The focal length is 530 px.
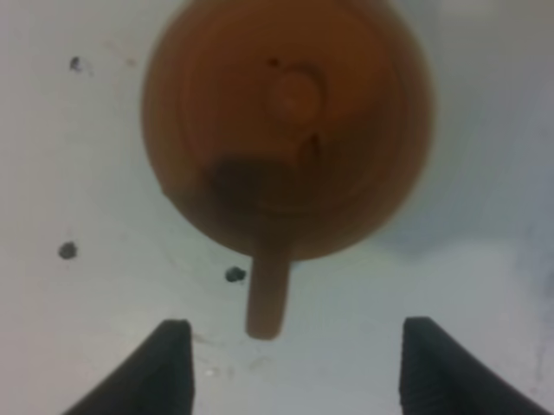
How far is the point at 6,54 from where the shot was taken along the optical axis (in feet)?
0.65

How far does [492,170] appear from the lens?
20.8 centimetres

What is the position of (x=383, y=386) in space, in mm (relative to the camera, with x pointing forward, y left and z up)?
(214, -42, -72)

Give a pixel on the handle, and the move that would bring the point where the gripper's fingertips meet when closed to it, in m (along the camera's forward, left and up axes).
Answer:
[266,297], offset (0.088, 0.007, -0.005)

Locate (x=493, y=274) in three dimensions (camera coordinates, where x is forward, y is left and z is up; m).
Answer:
(0.212, -0.086, -0.026)

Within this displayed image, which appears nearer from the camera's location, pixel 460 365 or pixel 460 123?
pixel 460 365

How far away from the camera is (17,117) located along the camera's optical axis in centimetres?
19.9

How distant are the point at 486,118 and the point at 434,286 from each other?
6.9cm

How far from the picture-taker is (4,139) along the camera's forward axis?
0.656 feet

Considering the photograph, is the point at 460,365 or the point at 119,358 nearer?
the point at 460,365

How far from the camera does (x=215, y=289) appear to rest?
0.21m

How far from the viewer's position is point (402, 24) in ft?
0.66

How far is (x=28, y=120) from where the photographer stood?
0.655 feet

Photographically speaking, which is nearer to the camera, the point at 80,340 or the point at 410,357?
the point at 410,357

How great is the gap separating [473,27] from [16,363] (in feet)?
0.72

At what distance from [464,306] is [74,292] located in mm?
154

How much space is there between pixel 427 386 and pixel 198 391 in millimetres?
132

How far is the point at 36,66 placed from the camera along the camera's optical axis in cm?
19.8
